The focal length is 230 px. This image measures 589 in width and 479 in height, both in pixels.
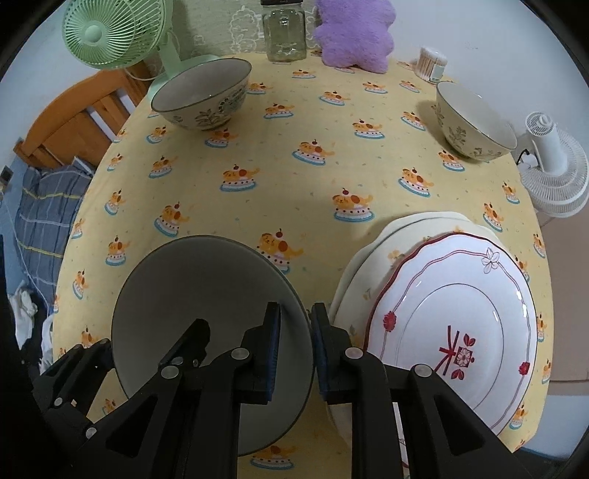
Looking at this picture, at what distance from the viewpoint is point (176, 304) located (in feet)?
0.45

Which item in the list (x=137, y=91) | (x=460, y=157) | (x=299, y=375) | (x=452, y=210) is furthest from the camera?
(x=137, y=91)

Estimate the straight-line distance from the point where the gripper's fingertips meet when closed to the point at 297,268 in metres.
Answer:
0.06

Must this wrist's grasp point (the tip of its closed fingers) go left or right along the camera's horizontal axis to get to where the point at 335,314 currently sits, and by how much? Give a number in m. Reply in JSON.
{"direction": "right", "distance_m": 0.025}

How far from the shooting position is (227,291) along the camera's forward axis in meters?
0.13

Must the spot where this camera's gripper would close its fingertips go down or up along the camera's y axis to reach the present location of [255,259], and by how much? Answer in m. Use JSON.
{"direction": "up", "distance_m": 0.033}

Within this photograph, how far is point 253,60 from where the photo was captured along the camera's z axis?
320 mm

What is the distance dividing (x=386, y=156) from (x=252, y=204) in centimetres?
15.5

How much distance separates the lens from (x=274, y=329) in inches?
3.65

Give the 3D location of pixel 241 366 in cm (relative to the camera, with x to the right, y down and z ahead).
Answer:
(-1.7, 3.9, 6.9)

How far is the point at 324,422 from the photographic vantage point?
142mm

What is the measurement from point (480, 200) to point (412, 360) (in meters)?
0.21

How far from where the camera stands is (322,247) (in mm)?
190

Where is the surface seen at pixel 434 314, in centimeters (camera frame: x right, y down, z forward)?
(10.5, 4.6, 14.1)

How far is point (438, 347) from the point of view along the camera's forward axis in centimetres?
13.3

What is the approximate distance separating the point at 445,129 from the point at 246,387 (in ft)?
1.01

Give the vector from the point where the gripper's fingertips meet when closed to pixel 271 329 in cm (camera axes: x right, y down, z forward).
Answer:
(-1.0, -0.4, -3.7)

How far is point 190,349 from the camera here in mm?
110

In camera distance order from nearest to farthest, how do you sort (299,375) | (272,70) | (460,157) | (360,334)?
(299,375)
(360,334)
(460,157)
(272,70)

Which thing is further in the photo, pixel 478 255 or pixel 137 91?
pixel 137 91

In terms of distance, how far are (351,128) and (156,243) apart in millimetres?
252

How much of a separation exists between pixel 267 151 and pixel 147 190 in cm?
15.2

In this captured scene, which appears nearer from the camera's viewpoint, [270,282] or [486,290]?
[270,282]

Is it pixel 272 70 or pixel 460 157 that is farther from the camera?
pixel 272 70

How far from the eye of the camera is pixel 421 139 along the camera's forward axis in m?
0.23

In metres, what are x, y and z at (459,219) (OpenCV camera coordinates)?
(0.141, -0.028, 0.152)

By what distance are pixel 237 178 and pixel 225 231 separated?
0.06 meters
